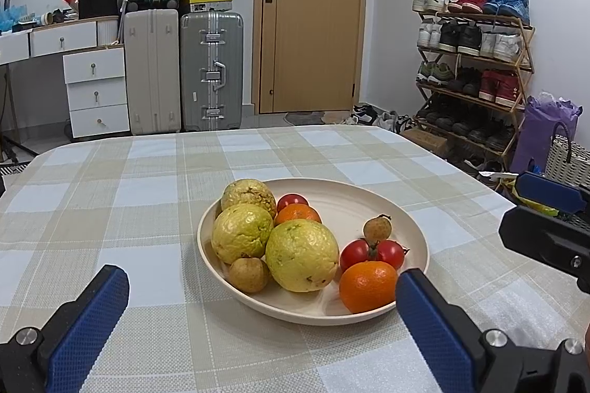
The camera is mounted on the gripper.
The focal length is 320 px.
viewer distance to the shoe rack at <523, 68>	115.9 centimeters
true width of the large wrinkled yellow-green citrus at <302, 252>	5.1 centimeters
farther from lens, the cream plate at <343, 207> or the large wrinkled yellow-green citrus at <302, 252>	the cream plate
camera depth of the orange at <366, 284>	19.8 centimeters
